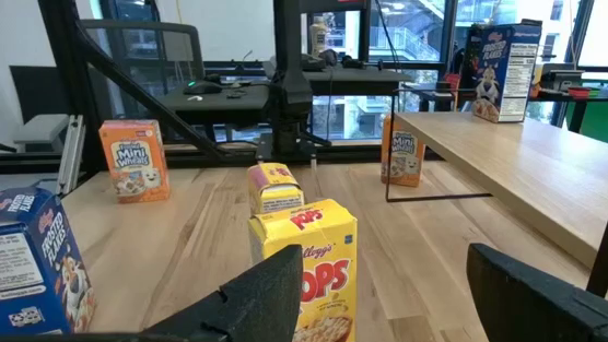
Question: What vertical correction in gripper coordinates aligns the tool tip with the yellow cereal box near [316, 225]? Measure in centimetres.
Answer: down 5.2

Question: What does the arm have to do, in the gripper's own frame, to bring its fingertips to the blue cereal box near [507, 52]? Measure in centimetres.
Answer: right 17.9, up 7.0, forward 38.3

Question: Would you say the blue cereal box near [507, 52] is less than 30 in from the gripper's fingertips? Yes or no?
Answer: yes

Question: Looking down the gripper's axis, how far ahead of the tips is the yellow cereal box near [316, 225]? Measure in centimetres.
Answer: 13.4

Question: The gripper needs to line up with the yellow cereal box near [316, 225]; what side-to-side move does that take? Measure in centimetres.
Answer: left 3.9

